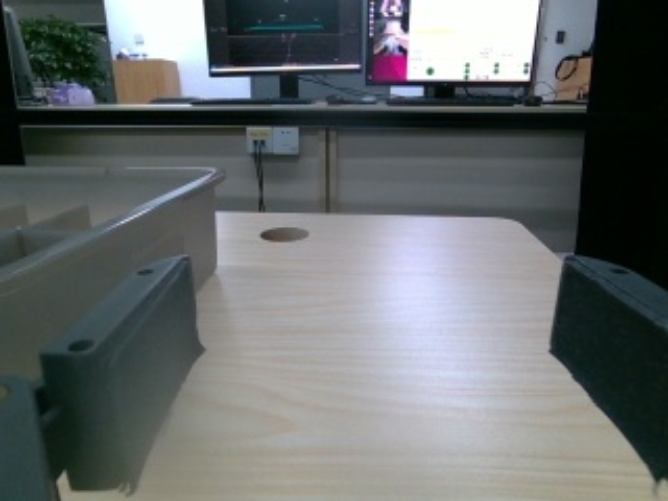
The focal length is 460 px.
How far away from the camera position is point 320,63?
62.36 inches

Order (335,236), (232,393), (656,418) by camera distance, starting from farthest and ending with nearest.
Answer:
(335,236) → (232,393) → (656,418)

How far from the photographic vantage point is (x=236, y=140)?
1437mm

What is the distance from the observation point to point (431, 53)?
1.59 m

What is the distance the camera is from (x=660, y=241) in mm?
1045

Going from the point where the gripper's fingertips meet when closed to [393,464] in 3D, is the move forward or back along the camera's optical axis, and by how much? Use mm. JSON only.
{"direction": "forward", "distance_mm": 63}

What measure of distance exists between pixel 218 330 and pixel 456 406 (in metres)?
0.14

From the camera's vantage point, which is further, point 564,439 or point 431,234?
point 431,234

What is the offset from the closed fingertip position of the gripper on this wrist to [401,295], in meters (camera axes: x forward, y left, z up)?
(0.211, -0.039, -0.025)

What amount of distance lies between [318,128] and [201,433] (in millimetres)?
1280

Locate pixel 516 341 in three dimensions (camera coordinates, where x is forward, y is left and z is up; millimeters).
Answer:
(263, -106, -53)

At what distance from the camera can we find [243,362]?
0.24m

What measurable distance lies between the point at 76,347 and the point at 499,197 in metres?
1.43

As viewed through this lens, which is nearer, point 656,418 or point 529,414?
point 656,418

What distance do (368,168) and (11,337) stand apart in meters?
1.32

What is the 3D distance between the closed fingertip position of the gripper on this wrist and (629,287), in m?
0.05

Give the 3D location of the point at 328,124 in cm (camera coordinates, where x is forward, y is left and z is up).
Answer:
(130.0, 1.5, 36.2)

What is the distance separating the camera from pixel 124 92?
222.8 cm

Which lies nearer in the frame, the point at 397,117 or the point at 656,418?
the point at 656,418

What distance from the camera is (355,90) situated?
5.718ft

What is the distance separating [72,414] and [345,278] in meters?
0.29

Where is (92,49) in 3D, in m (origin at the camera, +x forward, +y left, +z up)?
(2.182, 1.167, 0.976)

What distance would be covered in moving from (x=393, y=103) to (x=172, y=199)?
50.49 inches

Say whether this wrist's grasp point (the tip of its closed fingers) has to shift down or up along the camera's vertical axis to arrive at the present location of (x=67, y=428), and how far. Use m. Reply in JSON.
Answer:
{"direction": "down", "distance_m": 0.019}

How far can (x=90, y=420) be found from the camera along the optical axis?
0.06 meters

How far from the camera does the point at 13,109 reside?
124.3 cm

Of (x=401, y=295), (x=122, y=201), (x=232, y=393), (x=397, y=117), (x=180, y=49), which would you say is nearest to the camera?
(x=232, y=393)
